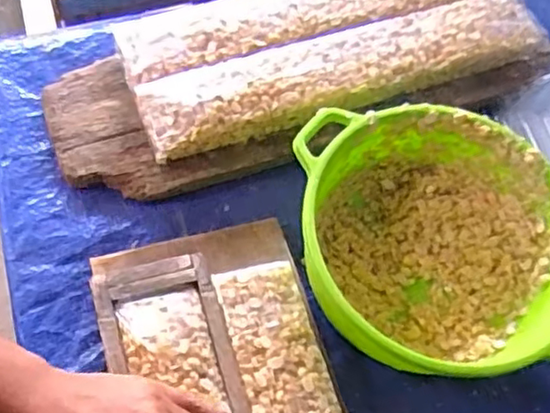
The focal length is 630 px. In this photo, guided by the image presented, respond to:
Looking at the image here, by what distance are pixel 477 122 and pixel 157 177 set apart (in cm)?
26.3

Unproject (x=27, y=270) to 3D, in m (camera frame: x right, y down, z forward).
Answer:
(-0.201, 0.052, 0.490)

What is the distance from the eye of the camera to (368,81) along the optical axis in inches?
21.92

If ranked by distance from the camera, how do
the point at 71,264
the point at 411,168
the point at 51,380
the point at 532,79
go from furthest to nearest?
the point at 532,79, the point at 411,168, the point at 71,264, the point at 51,380

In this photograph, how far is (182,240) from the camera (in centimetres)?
50.8

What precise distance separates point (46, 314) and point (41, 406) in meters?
0.136

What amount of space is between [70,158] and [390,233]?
0.282m

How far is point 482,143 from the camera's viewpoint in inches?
20.51

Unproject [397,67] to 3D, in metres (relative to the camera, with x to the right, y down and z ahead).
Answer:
(0.107, -0.122, 0.567)

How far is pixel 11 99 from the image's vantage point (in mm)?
563

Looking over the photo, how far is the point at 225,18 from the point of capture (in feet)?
1.840

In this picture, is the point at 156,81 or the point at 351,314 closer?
the point at 351,314

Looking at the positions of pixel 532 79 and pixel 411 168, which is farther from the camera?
pixel 532 79

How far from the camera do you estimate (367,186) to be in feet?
1.844

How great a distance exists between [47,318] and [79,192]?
114 millimetres

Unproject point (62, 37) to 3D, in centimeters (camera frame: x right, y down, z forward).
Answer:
(-21.2, -16.7, 61.3)

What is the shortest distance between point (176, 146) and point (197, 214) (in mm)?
64

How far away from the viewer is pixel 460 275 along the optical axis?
0.541 meters

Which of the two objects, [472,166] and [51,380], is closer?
[51,380]

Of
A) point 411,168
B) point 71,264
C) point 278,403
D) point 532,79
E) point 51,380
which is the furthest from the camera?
point 532,79

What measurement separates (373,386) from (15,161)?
0.358 m

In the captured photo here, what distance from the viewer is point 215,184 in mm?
541

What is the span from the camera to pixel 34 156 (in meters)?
0.541
